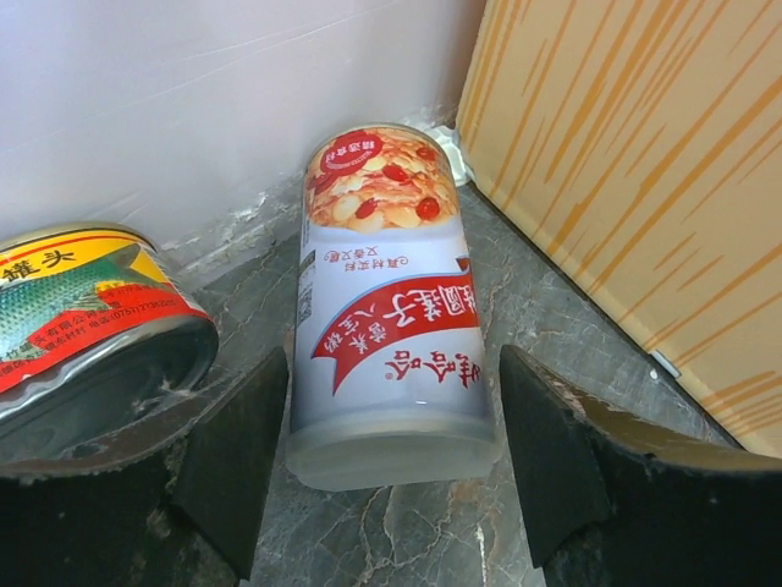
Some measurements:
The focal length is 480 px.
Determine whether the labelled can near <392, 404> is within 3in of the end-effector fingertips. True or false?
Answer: True.
